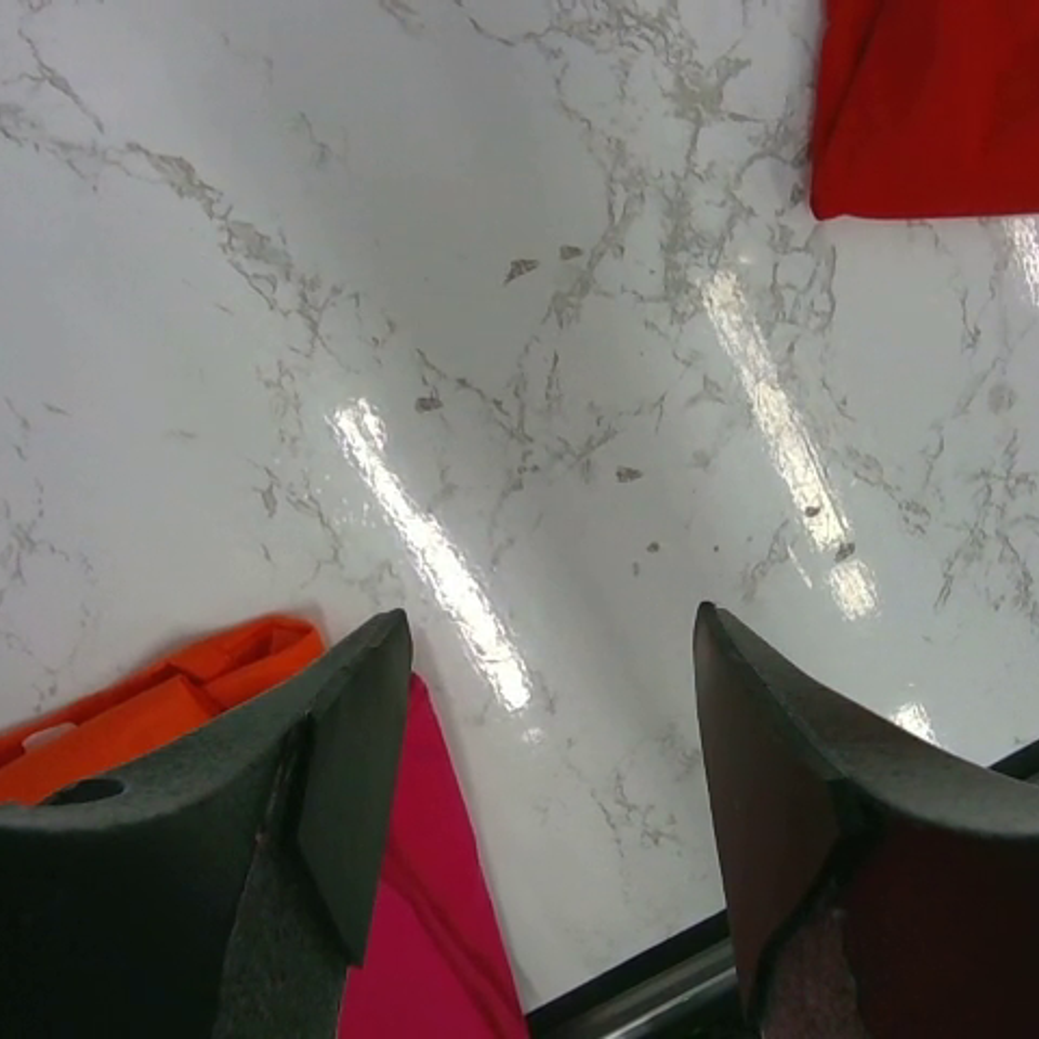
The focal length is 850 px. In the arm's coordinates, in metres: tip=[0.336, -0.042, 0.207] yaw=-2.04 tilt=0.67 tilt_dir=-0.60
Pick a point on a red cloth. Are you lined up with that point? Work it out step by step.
Red cloth: pixel (957, 107)
Spot straight below the gripper: (506, 465)
Error right in the image ≈ 0.174 m
Error up in the image ≈ 0.135 m
Image right, in the arm's axes = (cos(yaw), sin(yaw)) = (cos(-2.04), sin(-2.04)) = (-0.452, -0.892)
Image up, in the arm's axes = (-sin(yaw), cos(yaw)) = (0.892, -0.452)
Move = error right × image right + error up × image up = 0.174 × (-0.452, -0.892) + 0.135 × (0.892, -0.452) = (0.042, -0.216) m
Goal = tip + move = (0.336, -0.042) + (0.042, -0.216) = (0.378, -0.258) m
Distance to move = √(0.042² + (-0.216)²) = 0.220 m
Lined up (within 0.02 m)? 0.220 ≥ 0.02, so no
